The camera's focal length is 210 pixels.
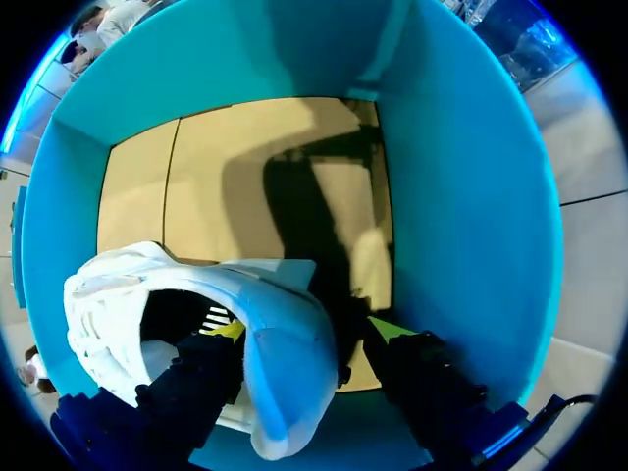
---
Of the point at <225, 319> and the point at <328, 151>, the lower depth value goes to the point at <225, 319>.
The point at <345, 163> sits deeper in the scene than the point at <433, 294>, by 7 cm.
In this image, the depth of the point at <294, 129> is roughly 17 cm.
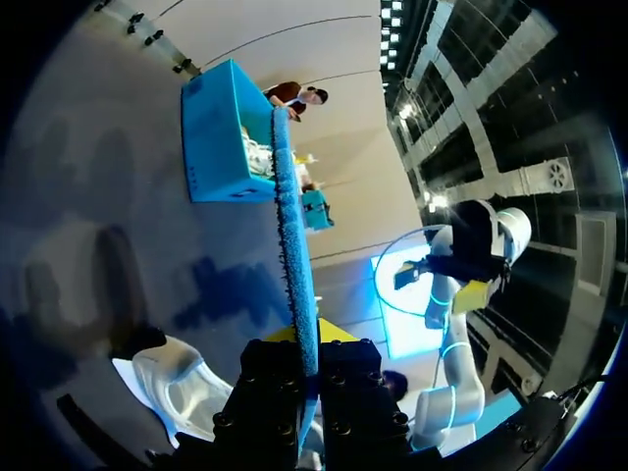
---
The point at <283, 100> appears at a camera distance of 176 cm.
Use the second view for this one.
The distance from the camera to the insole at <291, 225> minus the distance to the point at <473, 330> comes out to -383 cm.
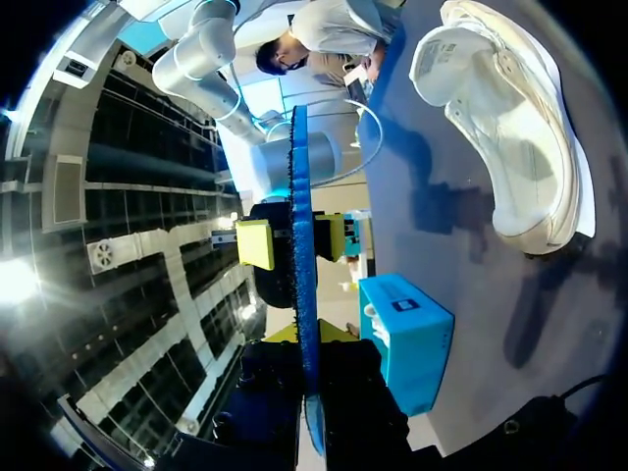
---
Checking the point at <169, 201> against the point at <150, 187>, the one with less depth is the point at <150, 187>.
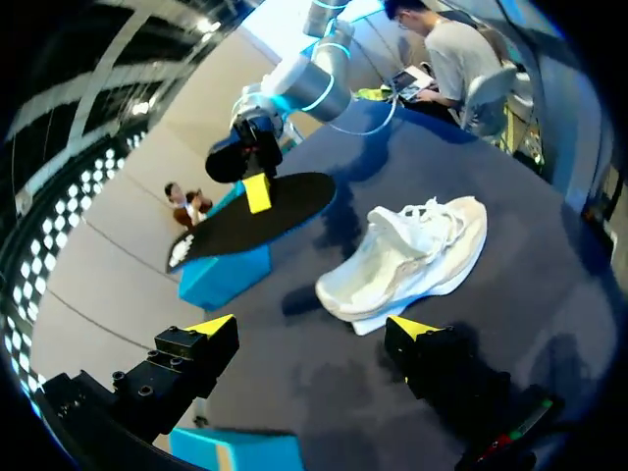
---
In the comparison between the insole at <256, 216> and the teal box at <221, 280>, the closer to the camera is the insole.
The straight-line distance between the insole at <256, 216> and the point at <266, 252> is 39 cm.
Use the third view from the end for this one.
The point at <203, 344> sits 30 cm from the camera.
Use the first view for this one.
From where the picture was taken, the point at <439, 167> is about 9 cm away.
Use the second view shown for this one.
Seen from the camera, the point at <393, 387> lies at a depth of 88 cm.
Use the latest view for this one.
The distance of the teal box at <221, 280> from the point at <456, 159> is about 66 cm.
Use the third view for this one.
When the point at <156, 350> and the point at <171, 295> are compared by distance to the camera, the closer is the point at <156, 350>.
